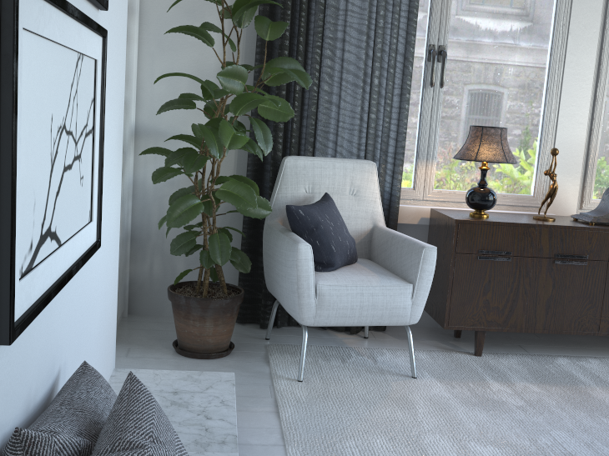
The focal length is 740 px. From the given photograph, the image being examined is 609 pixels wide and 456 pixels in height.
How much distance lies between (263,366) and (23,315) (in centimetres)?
189

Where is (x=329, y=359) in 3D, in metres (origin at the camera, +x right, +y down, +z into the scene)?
(0.11, 0.55, 3.07)

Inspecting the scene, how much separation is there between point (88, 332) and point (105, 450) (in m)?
0.76

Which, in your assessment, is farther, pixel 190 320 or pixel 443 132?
pixel 443 132

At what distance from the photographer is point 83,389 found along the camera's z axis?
1.36 m

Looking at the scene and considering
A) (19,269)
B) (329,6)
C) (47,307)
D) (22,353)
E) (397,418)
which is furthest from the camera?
(329,6)

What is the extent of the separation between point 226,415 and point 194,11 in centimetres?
202

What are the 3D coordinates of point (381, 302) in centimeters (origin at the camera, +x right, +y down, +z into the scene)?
(29, 28, 283)

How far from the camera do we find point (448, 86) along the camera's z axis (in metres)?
3.56

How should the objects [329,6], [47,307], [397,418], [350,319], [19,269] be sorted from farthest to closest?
[329,6], [350,319], [397,418], [47,307], [19,269]

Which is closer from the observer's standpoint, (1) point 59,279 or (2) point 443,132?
(1) point 59,279

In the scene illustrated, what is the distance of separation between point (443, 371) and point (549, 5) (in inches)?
72.2

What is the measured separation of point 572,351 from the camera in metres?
3.48

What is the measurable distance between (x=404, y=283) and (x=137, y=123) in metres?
1.45

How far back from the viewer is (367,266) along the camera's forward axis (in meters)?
3.08

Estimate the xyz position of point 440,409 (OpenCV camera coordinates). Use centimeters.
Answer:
(48, 64, 260)

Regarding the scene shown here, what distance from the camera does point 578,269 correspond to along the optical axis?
3227mm

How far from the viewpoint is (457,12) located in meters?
3.51

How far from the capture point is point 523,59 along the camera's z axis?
3.58 metres

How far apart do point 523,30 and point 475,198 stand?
941 millimetres

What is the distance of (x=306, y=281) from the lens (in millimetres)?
2739

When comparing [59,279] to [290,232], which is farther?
[290,232]

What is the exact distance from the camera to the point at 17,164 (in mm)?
1037
